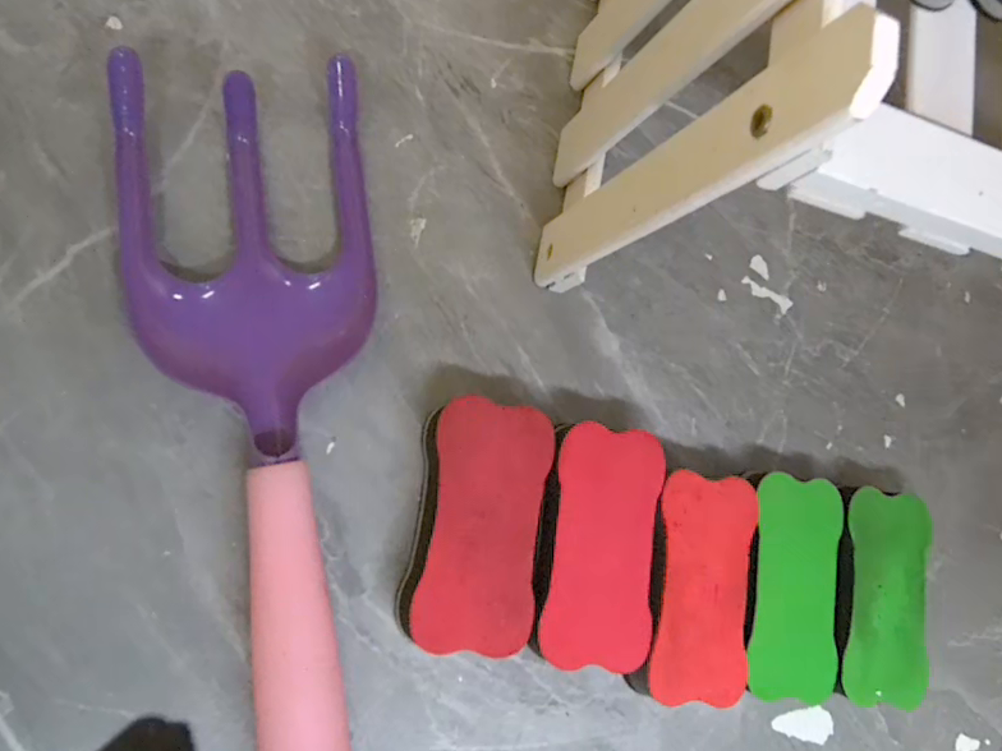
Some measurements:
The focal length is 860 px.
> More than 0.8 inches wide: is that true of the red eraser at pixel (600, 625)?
Yes.
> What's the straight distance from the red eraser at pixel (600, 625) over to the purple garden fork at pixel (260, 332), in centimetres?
13.5
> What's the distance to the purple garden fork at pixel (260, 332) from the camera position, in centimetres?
25.6
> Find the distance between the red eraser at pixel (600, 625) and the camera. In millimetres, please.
270
